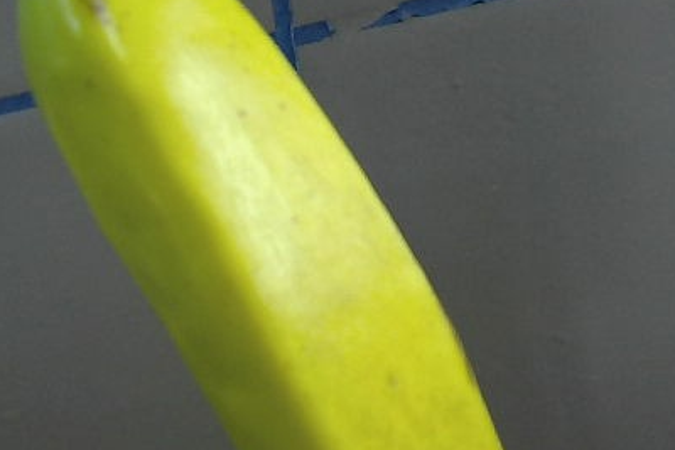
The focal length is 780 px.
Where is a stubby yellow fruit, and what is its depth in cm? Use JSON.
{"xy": [221, 186], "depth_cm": 10.1}
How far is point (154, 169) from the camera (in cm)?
10.0
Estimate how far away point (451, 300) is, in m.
0.362
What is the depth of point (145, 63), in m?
0.099
